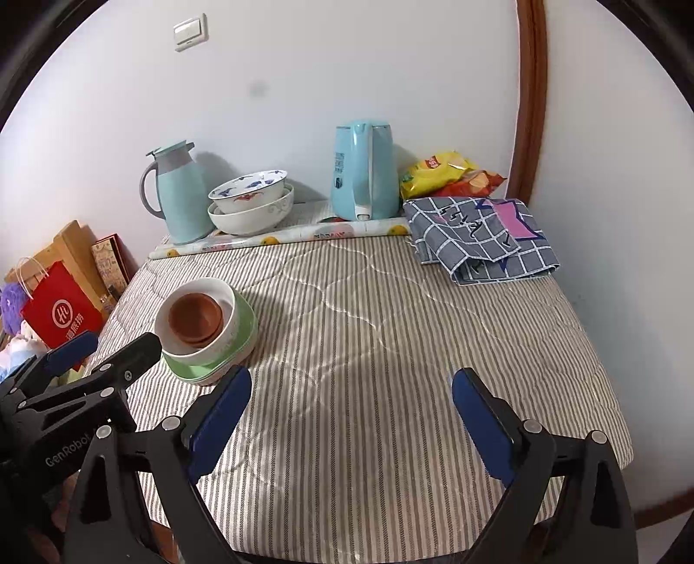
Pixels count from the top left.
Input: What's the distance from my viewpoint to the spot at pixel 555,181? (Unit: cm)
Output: 45.9 cm
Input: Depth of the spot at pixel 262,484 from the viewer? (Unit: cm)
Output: 21.4 cm
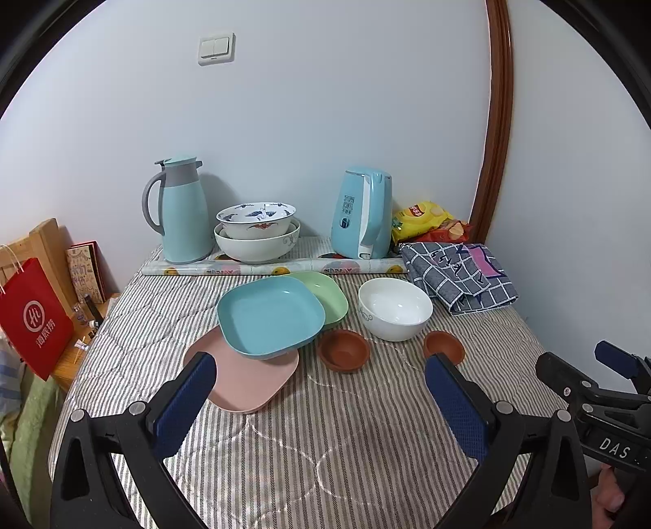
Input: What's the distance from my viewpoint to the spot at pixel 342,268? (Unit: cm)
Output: 51.9 cm
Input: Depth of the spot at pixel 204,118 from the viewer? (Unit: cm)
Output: 47.0 cm
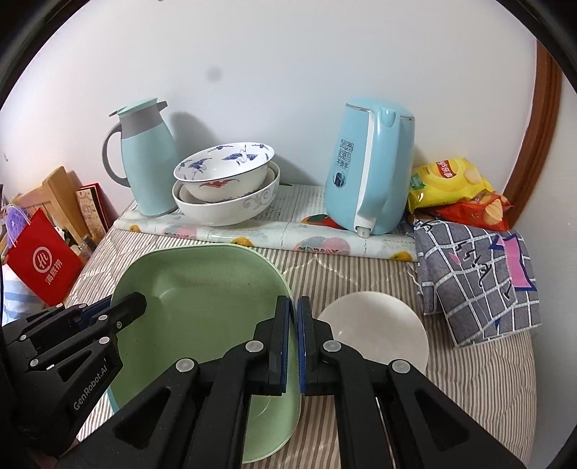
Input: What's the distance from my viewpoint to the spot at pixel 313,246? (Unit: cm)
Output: 32.4 cm
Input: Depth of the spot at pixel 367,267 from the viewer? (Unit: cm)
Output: 31.9 cm
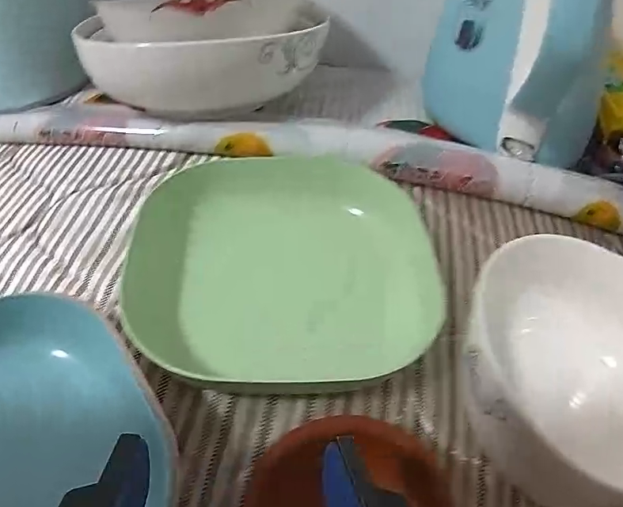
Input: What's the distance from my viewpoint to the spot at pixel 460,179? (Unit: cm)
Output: 30.2 cm
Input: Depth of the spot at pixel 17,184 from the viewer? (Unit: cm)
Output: 29.8 cm
